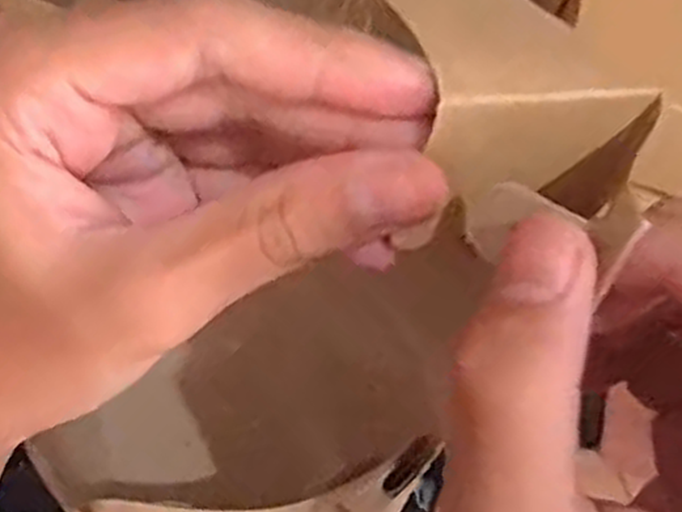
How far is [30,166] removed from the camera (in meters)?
0.156

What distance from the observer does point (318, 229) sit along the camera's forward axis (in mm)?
160

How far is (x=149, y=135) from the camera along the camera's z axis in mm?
180

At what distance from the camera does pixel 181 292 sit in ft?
0.527

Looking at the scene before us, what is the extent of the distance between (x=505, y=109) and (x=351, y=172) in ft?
0.088

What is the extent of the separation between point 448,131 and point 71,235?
6.9cm

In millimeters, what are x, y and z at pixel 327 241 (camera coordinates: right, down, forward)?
(-3, -2, 162)

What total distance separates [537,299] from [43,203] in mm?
86

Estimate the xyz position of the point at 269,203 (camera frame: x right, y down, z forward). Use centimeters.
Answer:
(-1.3, -0.9, 16.0)

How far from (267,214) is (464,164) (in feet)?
0.115

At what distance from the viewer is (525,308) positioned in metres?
0.146

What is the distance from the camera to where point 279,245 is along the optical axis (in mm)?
161

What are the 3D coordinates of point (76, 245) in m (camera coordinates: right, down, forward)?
(-0.049, -0.002, 0.160)

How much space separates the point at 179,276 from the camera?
15.9 cm

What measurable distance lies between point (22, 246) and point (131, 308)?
0.023 m

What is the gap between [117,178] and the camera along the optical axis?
0.183 meters

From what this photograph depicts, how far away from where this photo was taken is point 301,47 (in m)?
0.151
